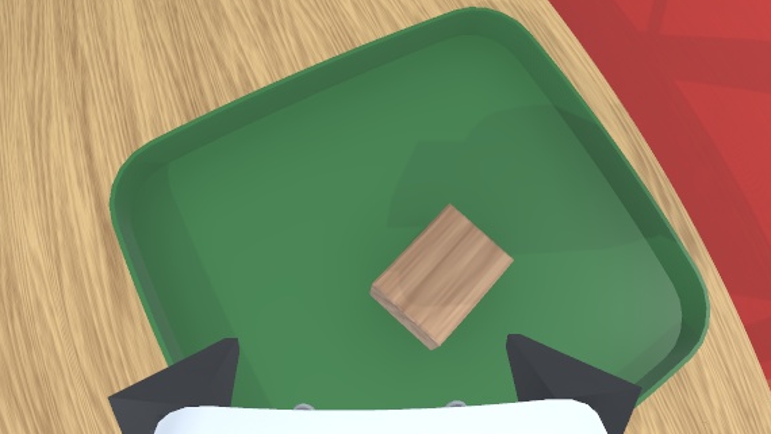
* **the block at (440,277) depth estimate:** 0.222 meters.
* **side shift to align with the spot at (280,367):** 0.042 meters to the left.
* **tool tip to the tray at (356,187):** 0.115 meters.
* **jaw tip to the spot at (672,314) distance:** 0.185 meters.
* **the block at (440,277) left-right relation to gripper:** Right.
* **fingertip approach distance the spot at (280,367):** 0.051 meters.
